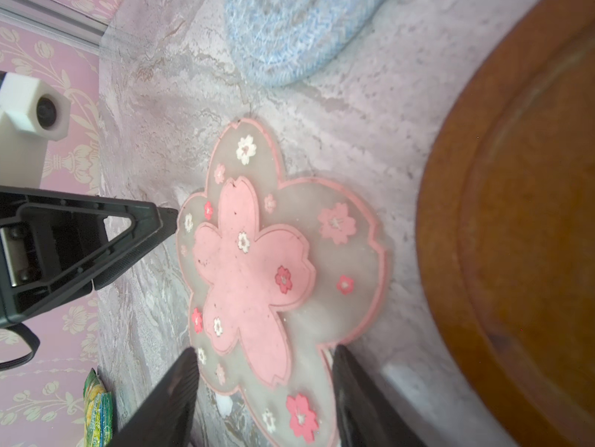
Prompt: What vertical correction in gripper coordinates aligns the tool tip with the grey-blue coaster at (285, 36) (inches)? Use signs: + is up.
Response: 4.1

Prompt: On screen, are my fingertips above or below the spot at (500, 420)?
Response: above

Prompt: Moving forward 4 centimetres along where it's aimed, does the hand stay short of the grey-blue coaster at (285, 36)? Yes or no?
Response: yes

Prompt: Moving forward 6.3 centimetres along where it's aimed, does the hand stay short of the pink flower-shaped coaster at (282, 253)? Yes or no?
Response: no

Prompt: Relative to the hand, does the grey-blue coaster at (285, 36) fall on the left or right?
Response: right

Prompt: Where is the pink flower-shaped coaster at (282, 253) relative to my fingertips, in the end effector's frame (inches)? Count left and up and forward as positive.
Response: [-0.4, 0.8, 1.4]

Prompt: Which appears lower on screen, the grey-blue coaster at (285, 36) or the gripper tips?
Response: the gripper tips

